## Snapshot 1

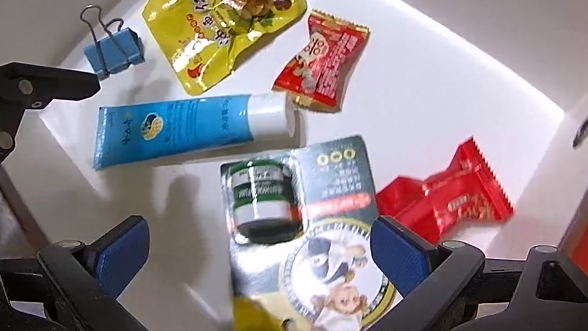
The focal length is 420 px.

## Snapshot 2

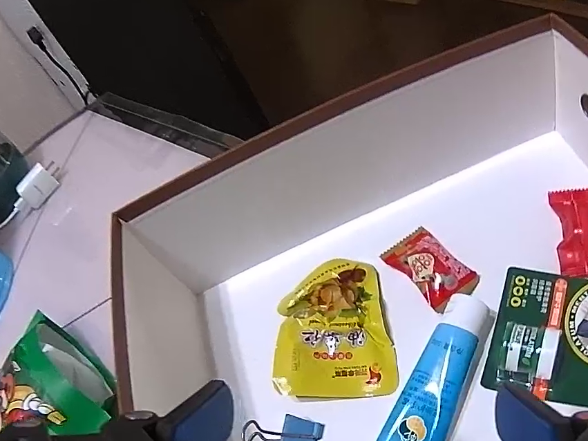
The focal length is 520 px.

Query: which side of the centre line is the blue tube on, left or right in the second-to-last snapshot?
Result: Left.
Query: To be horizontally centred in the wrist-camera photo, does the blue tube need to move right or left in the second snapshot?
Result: Left.
